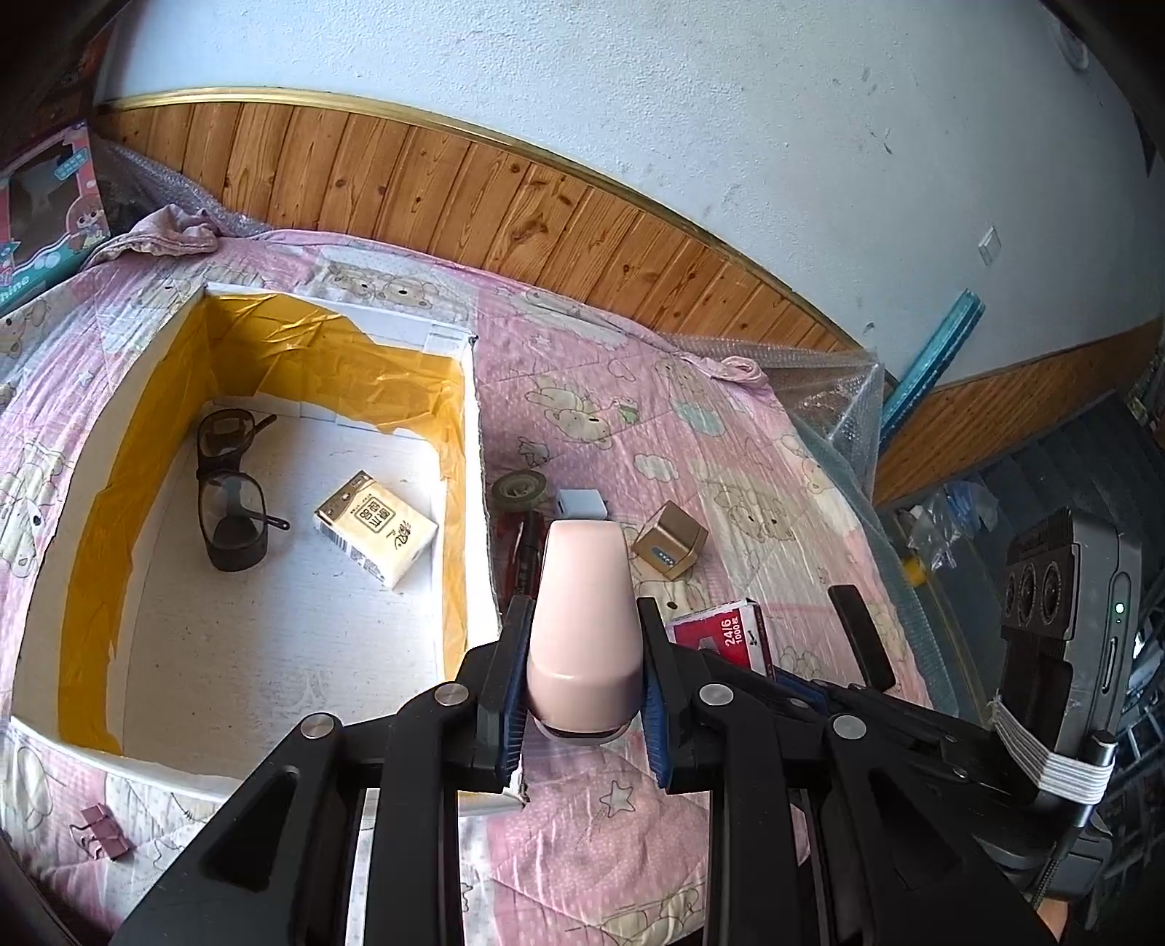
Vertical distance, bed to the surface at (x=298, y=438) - 0.0 inches
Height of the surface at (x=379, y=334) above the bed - 3.9 inches
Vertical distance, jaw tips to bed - 7.2 inches
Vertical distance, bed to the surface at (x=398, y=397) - 1.7 inches
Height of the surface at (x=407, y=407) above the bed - 1.4 inches
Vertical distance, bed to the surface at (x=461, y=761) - 8.3 inches
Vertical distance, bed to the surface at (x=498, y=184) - 6.3 inches
